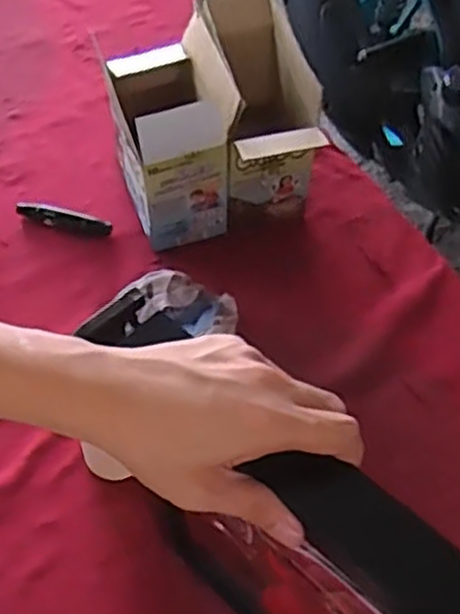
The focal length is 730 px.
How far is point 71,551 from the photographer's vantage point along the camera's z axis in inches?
27.80

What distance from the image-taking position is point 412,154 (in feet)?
5.628

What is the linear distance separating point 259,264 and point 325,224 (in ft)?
0.354

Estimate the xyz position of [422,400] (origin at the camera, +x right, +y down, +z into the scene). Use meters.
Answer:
(0.209, 0.108, 0.837)

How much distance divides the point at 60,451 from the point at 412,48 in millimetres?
1364

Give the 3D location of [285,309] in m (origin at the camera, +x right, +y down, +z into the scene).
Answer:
(0.063, 0.008, 0.905)

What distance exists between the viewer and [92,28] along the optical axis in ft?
4.071

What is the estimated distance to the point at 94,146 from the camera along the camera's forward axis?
1.088m

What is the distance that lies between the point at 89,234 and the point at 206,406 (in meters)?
0.668

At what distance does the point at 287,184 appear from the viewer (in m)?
0.945

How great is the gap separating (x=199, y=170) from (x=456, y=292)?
0.337 meters

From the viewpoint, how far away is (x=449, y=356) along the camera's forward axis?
2.867 ft

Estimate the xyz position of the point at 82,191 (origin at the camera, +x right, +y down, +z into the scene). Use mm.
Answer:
(-209, -157, 1039)

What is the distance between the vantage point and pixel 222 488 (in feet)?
1.166

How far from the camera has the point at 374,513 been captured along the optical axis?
0.375m

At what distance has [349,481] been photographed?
37.7 centimetres
